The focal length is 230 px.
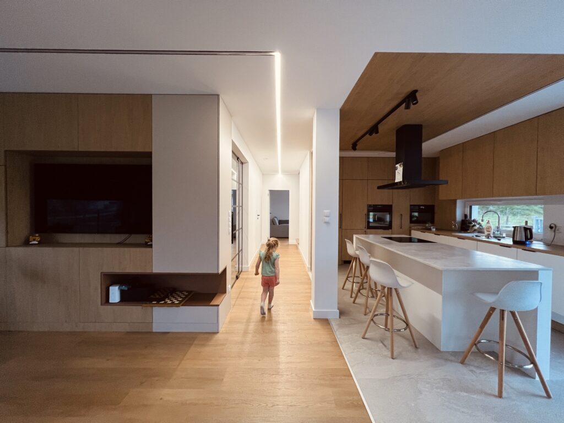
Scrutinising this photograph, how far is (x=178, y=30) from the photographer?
165 centimetres

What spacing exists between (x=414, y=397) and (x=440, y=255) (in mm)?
1388

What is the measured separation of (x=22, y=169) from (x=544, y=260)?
252 inches

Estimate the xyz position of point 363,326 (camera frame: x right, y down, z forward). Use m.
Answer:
(0.96, 1.37, 2.73)

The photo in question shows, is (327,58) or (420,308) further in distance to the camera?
(420,308)

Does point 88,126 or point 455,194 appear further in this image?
point 455,194

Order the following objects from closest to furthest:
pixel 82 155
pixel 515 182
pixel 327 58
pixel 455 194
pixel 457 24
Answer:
pixel 457 24 < pixel 327 58 < pixel 82 155 < pixel 515 182 < pixel 455 194

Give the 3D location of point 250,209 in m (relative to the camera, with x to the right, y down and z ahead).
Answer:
(-0.74, -0.06, 5.42)

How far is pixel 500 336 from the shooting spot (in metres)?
1.84

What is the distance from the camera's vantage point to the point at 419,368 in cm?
203

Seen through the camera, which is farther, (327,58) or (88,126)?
(88,126)

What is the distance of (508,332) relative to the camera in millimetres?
2152

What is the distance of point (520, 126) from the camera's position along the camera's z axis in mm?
3480

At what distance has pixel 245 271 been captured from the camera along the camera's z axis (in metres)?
5.21

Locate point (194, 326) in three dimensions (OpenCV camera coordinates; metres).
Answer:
(-1.00, 1.31, 2.63)

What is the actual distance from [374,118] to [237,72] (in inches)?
85.5

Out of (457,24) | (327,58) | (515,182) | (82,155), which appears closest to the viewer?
(457,24)

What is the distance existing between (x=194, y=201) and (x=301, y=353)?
1.93m

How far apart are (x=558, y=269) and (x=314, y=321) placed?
2876 mm

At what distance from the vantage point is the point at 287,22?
1.56 m

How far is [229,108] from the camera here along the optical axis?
2908mm

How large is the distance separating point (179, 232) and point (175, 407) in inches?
61.0

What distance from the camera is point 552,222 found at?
3.37 m
